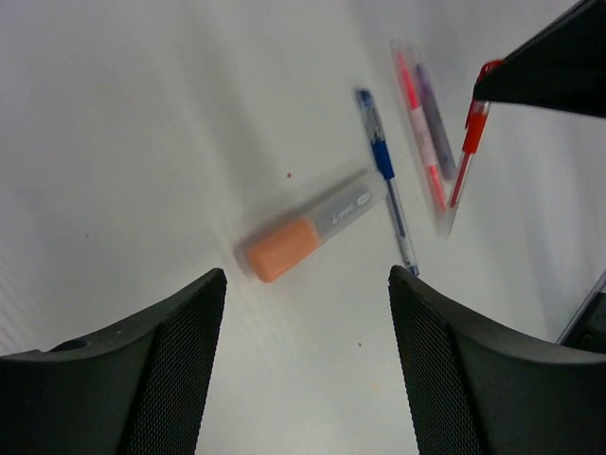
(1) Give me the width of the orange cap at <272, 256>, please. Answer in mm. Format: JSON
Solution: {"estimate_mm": 23}
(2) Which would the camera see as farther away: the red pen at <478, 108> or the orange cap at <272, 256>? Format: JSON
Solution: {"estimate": "red pen"}
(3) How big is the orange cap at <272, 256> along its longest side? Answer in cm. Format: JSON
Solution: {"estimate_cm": 4.6}
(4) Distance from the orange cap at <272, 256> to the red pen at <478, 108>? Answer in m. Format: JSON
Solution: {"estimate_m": 0.176}
